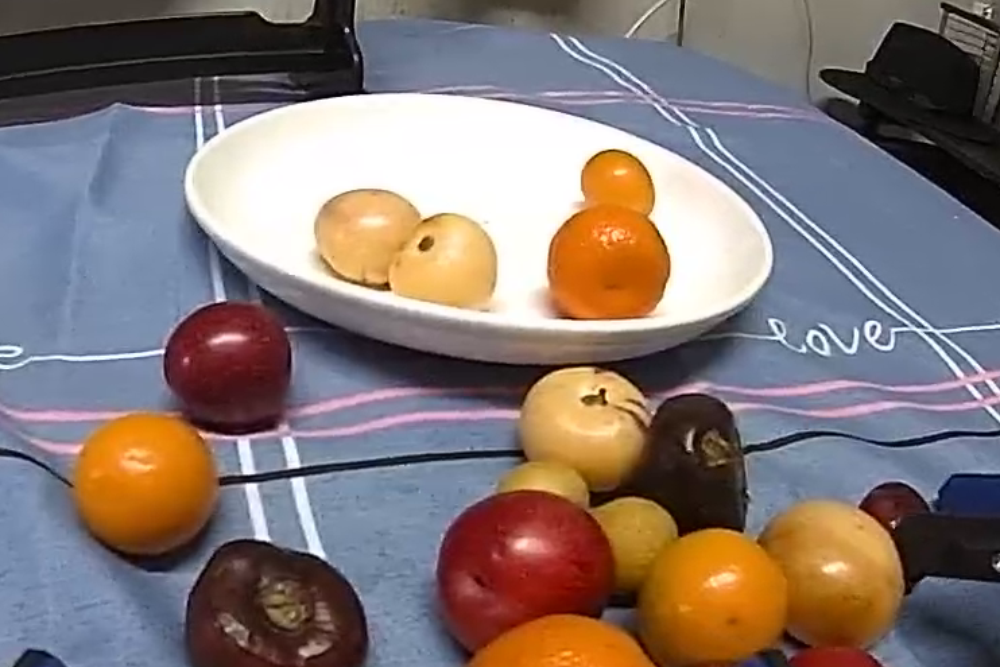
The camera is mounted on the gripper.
Q1. Can I get the width of the dark red fruit at <231, 360>? Use m.
A1. 0.039 meters.

Q2. Estimate how far the dark red fruit at <231, 360> lies from the white oval plate at <500, 165> in the physical scene. Use m.
A2. 0.244 meters.

Q3. Depth reading at the white oval plate? Use m.
A3. 0.427 meters.

